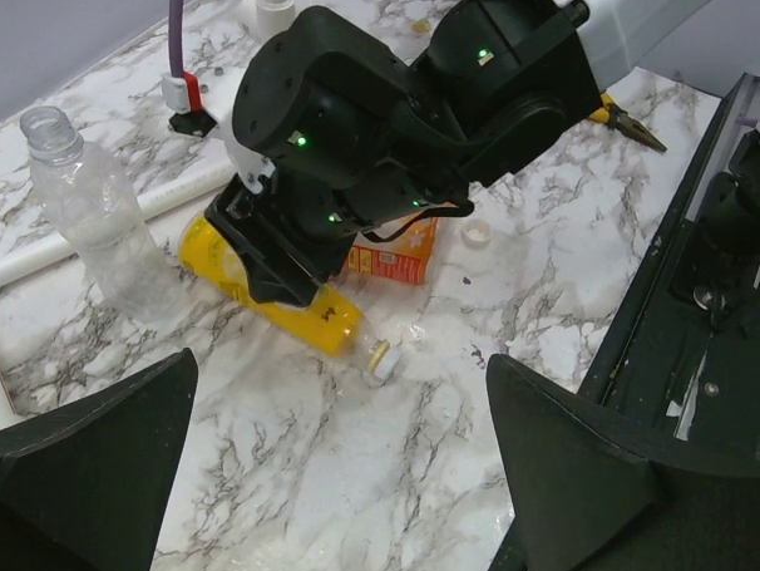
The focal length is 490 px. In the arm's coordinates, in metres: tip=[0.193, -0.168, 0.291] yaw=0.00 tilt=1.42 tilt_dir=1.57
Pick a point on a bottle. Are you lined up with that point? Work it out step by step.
Bottle: pixel (80, 185)
Going straight down, the gripper lands at: (347, 512)
Offset right in the image ≈ -0.180 m
Offset up in the image ≈ 0.176 m
Image right, in the arm's axes = (cos(yaw), sin(yaw)) = (cos(0.00), sin(0.00)) = (1.000, 0.000)
Image up, in the arm's axes = (-sin(yaw), cos(yaw)) = (0.000, 1.000)
Move = offset right × image right + offset up × image up = -0.180 × (1.000, 0.000) + 0.176 × (0.000, 1.000) = (-0.180, 0.176) m
Goal = tip + move = (0.193, -0.168) + (-0.180, 0.176) = (0.013, 0.008) m
Length of the move = √((-0.180)² + 0.176²) = 0.252 m
Lined up (within 0.02 m)? 0.252 ≥ 0.02, so no
